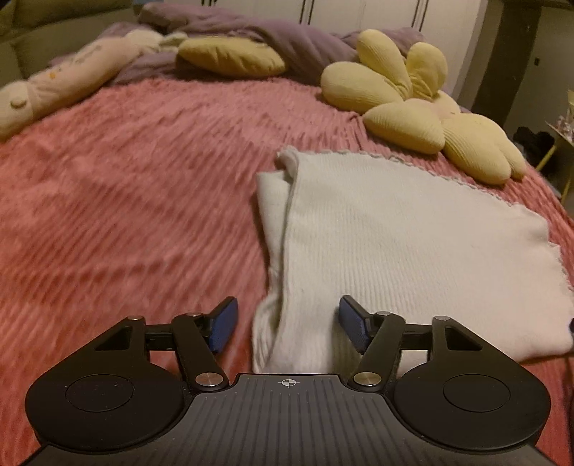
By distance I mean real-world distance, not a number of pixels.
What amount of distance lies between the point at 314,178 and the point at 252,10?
2.092 meters

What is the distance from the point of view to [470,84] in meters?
2.636

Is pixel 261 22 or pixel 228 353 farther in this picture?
pixel 261 22

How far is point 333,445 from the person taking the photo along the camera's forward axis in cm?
4.0

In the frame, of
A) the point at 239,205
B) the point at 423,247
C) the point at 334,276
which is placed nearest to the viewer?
the point at 334,276

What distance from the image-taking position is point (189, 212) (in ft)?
0.794

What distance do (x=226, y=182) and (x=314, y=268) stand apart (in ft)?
0.515

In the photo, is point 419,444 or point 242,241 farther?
point 242,241

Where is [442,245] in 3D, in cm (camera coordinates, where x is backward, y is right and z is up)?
(-21.5, 14.0, -0.7)

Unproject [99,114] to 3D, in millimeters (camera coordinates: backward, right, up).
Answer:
(-385, -366, 238)

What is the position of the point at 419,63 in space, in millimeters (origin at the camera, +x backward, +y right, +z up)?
(-518, 338, 444)

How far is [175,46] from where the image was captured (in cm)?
59.3

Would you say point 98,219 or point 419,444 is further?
point 98,219

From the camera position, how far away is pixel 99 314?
0.150 metres

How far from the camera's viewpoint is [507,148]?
0.423 m

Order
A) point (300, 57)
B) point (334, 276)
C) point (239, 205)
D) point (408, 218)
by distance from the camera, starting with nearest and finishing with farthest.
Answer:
1. point (334, 276)
2. point (408, 218)
3. point (239, 205)
4. point (300, 57)

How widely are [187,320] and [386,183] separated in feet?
0.780

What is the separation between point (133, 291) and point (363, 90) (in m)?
0.520

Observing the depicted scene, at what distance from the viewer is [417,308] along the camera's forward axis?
15.3cm

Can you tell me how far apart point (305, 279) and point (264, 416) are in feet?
0.386

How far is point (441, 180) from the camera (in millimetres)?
309

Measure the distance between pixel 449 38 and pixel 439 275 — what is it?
7.133 feet

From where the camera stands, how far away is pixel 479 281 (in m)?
0.189
